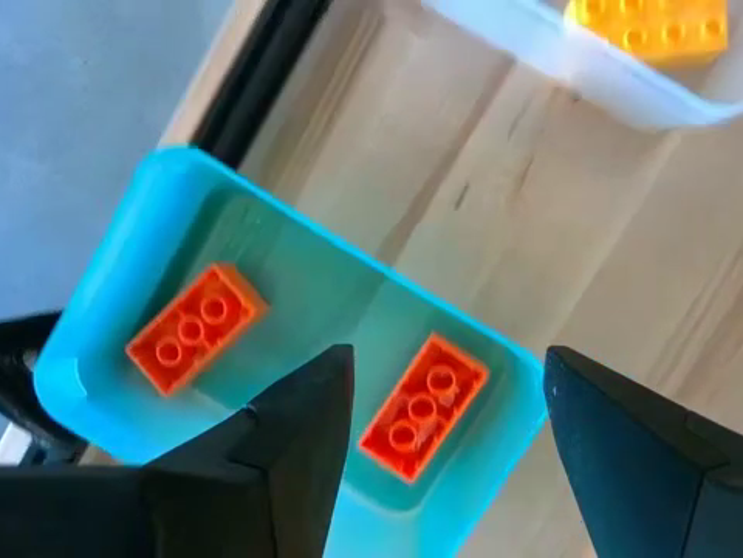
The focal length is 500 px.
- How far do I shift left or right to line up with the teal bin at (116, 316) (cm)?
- Left by 15.1 centimeters.
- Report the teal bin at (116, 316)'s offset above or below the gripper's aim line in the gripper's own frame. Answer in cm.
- Down by 4.1 centimeters.
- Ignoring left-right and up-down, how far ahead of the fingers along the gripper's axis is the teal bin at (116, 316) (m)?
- 0.121 meters.
